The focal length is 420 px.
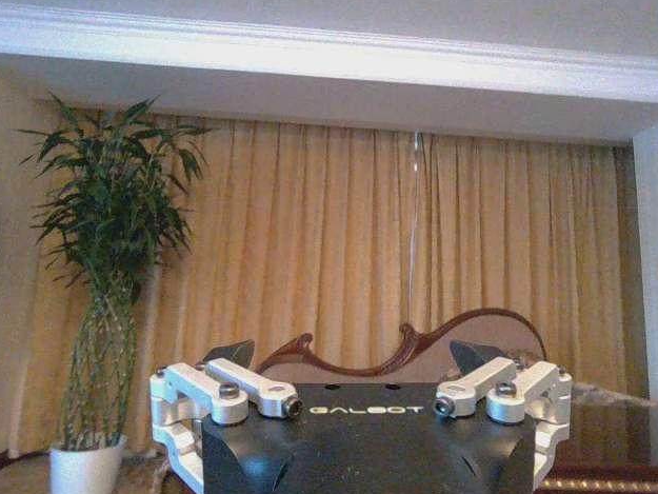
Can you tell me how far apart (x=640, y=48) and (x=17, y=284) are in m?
3.85

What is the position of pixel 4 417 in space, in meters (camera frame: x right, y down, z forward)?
(-1.989, 1.047, 2.528)

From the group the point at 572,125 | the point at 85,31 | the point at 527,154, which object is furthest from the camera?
the point at 527,154

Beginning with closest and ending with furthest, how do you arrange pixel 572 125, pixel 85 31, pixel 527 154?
pixel 85 31 → pixel 572 125 → pixel 527 154

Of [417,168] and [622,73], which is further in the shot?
[417,168]

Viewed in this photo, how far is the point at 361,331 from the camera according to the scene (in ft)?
9.25

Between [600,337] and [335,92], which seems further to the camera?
[600,337]

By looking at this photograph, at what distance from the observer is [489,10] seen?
1988 mm

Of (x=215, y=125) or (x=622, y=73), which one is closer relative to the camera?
(x=622, y=73)

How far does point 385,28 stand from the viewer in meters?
2.17

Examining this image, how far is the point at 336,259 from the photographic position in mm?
2867

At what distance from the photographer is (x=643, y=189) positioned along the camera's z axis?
8.523 feet

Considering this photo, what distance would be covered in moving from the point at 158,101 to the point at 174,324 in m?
1.43

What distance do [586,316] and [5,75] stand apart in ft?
13.13

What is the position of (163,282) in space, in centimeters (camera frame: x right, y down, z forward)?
(-110.7, 24.0, 277.6)

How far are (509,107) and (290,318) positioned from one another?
1.90 meters

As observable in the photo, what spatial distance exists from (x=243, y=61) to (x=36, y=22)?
108.8 cm

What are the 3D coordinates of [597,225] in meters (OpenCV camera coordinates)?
(1.987, -0.156, 3.029)

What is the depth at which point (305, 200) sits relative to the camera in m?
2.92

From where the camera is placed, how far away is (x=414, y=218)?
9.652 ft

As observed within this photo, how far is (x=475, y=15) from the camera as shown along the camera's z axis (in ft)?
6.67

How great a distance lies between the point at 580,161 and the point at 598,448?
290.1 cm

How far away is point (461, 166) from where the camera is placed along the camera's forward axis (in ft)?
10.03
